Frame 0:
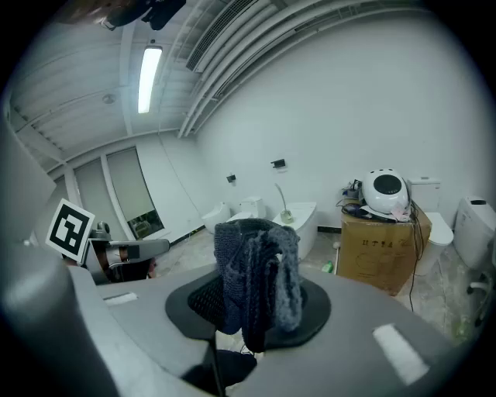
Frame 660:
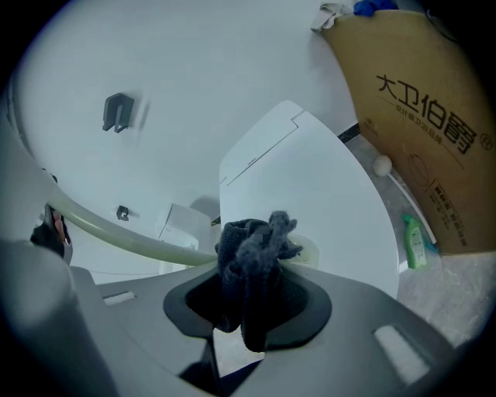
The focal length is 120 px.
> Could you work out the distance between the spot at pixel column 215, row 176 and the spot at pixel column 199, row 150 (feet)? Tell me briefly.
~0.7 feet
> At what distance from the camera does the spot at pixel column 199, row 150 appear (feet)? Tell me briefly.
Maybe 2.0 feet.
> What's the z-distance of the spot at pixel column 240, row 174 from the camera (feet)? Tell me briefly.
Depth: 1.3 feet.
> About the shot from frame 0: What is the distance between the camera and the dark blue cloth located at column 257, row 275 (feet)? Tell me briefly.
Estimated at 0.2 feet.
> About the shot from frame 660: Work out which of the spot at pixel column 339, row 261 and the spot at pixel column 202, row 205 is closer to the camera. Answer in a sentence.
The spot at pixel column 339, row 261 sits closer.
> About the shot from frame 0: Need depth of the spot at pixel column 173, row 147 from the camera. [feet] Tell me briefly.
8.5 feet, roughly.
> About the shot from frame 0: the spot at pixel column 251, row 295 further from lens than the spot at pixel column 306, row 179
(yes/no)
no
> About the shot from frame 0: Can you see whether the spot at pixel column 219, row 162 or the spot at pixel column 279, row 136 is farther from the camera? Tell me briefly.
The spot at pixel column 219, row 162, by depth.
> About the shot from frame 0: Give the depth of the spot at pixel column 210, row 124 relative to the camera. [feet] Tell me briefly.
Approximately 7.6 feet.
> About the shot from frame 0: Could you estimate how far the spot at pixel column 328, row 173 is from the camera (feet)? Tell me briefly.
Somewhere near 4.0 feet.
